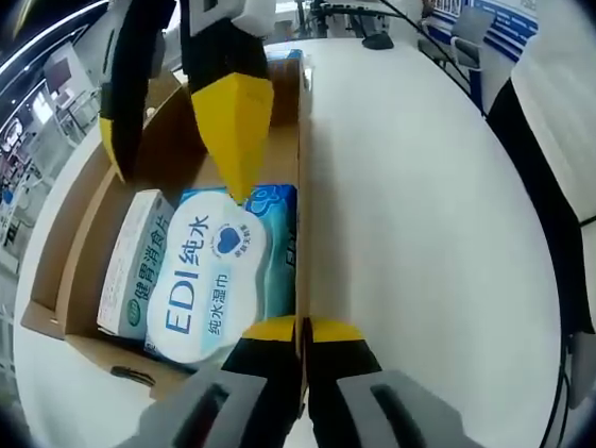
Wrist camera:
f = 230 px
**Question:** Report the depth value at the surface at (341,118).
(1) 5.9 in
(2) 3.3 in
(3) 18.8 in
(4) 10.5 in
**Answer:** 4

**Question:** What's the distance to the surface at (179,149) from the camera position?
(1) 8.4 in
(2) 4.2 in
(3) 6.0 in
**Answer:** 1

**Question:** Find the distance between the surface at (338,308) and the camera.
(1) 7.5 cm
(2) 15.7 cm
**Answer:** 2

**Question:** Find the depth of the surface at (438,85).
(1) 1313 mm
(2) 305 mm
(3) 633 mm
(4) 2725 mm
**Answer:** 2

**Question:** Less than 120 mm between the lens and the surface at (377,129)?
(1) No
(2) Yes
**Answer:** 1

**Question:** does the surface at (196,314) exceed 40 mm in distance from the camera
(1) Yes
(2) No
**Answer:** 1

